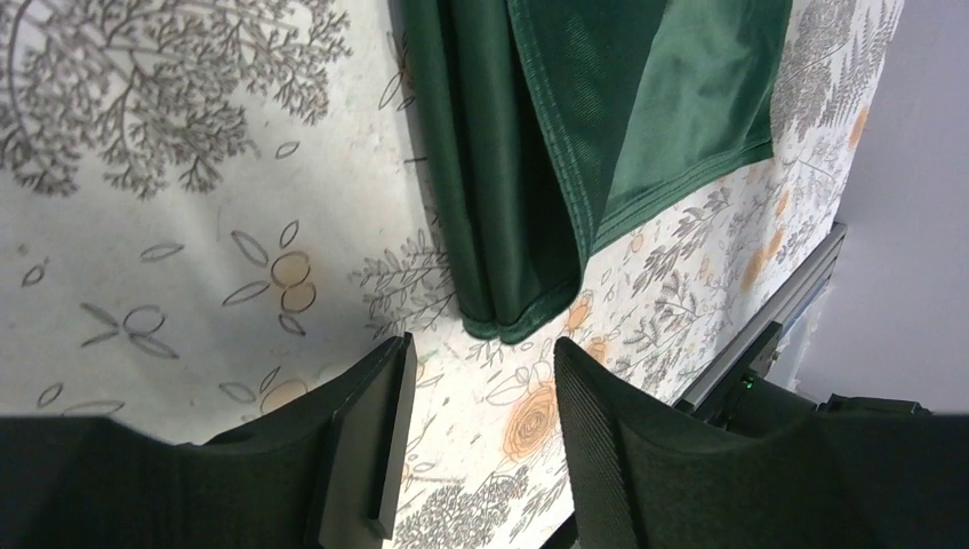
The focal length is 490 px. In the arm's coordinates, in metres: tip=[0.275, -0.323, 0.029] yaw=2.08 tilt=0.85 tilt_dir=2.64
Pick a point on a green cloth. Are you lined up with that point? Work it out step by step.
Green cloth: pixel (593, 100)
Going straight down, the gripper lands at: (441, 319)
Error right in the picture ~ 0.044 m
Error up in the picture ~ 0.066 m
Picture right, in the arm's axes = (cos(yaw), sin(yaw)) = (cos(2.08), sin(2.08)) = (-0.487, 0.873)
Picture up, in the arm's axes = (-sin(yaw), cos(yaw)) = (-0.873, -0.487)
Move = error right * picture right + error up * picture up = 0.044 * (-0.487, 0.873) + 0.066 * (-0.873, -0.487) = (-0.079, 0.006) m
Target = tip + move = (0.275, -0.323) + (-0.079, 0.006) = (0.196, -0.317) m
Length of the move = sqrt((-0.079)**2 + 0.006**2) = 0.079 m
Lined up (within 0.02 m)? 0.079 >= 0.02, so no
